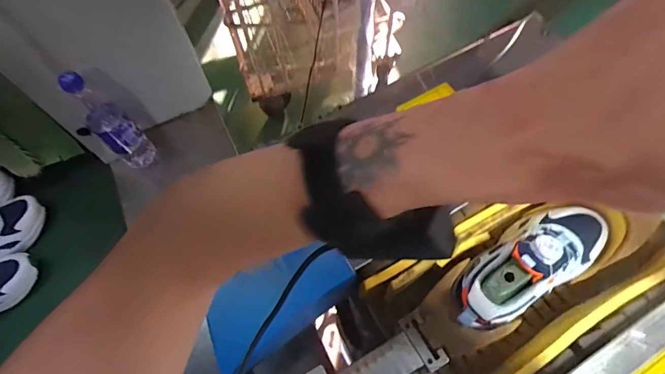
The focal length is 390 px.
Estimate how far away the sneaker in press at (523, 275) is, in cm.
43.3
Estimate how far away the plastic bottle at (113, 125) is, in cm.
65.4
